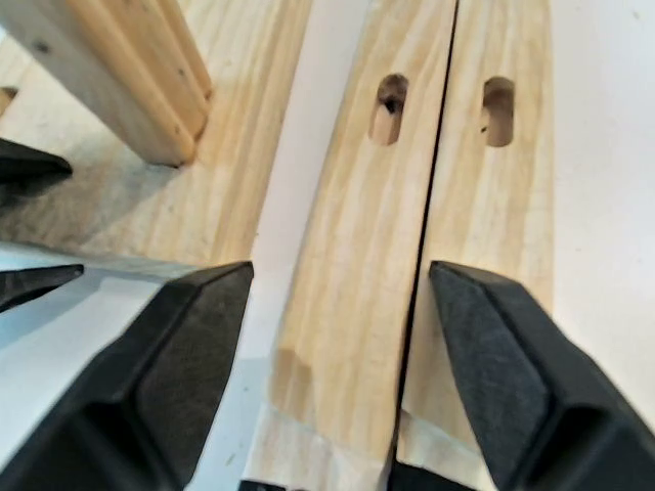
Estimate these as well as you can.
[request] In this picture, how far from the camera is point (494, 430), in centimeters? Reply in plain English.
[reply] 6.3 cm, roughly.
[request] Give me the depth of point (505, 360). In centimeters, please. Reply in plain English.
[reply] It's about 6.1 cm away.
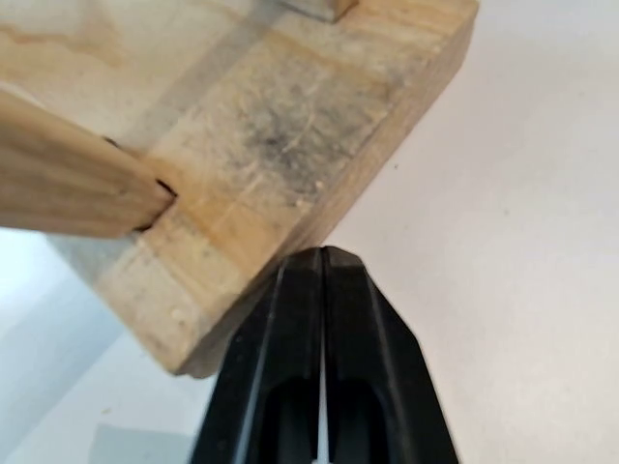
[request] In this picture, how far from the camera is point (102, 185), in centimeters? Reply in plain English.
[reply] 6.7 cm, roughly.
[request] Give me the depth of point (173, 324). In centimeters, please. Reply in plain English.
[reply] It's about 7.8 cm away.
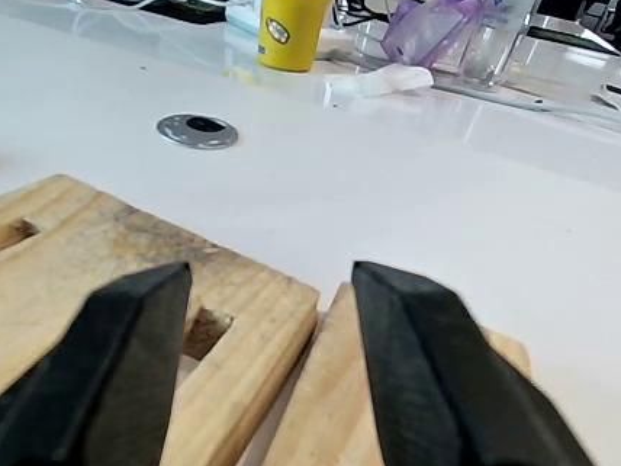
[request] In this picture, how far from the camera is point (248, 157), in centimeters? Reply in plain English.
[reply] 30.8 cm, roughly.
[request] Give me the depth of point (151, 48). In centimeters, please. Reply in plain English.
[reply] It's about 49.7 cm away.
